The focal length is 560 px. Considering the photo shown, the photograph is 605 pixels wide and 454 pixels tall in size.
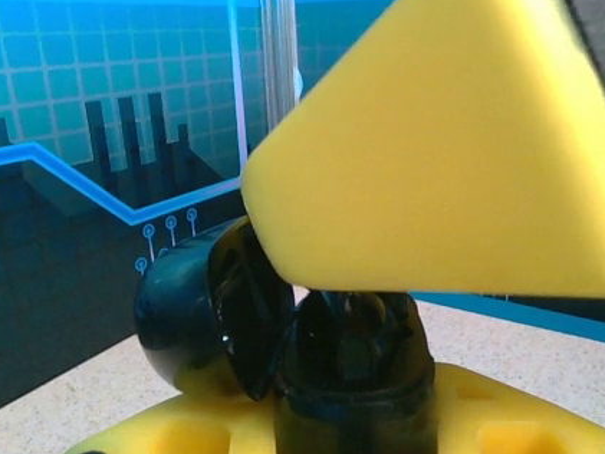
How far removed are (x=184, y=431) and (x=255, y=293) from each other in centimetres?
1.9

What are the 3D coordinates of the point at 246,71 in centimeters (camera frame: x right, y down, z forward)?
(-8.2, -23.1, 82.6)

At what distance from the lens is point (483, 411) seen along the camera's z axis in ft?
0.234

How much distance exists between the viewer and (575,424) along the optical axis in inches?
2.65

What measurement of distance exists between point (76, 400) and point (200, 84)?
412 mm

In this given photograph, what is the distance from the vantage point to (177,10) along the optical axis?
28.01 inches

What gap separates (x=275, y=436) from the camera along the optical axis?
0.069 meters

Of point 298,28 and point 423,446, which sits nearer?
point 423,446

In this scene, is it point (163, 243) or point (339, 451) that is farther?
point (163, 243)

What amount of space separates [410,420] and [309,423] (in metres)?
0.011

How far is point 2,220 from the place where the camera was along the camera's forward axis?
586mm

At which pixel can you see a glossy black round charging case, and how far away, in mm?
[349, 400], 63 mm

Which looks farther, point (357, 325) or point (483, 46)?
point (357, 325)

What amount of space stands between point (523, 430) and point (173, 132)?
2.345 feet

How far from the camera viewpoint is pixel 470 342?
2.174 feet

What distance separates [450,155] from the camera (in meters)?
0.047

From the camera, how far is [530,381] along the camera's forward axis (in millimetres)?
582

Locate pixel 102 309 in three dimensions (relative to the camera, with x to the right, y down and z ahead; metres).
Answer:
(-0.237, 0.097, 0.698)
